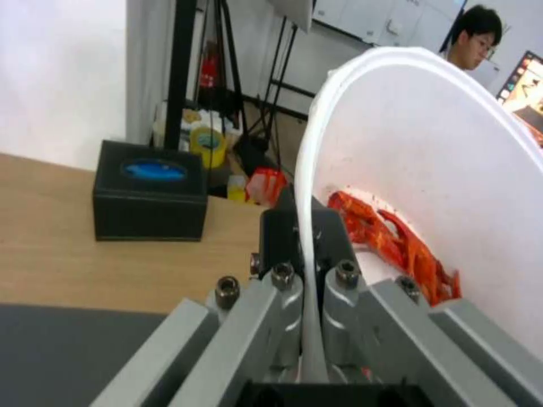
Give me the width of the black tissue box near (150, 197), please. Somewhere near 0.204 metres.
